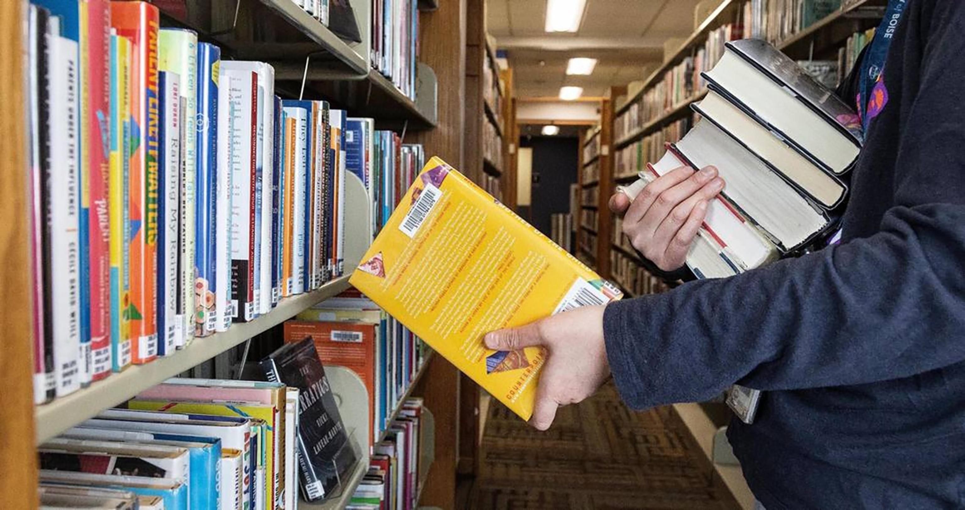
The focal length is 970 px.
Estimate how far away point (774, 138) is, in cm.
96.7
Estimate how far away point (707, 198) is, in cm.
99.7
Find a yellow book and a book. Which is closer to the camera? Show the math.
Yellow book: at (473, 279), depth: about 88.6 cm
Book: at (63, 208), depth: about 56.3 cm
Compare the depths: 56.3 < 88.6
Closer: book
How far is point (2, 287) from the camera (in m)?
0.51
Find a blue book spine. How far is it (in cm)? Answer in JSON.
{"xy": [204, 187], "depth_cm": 71.9}
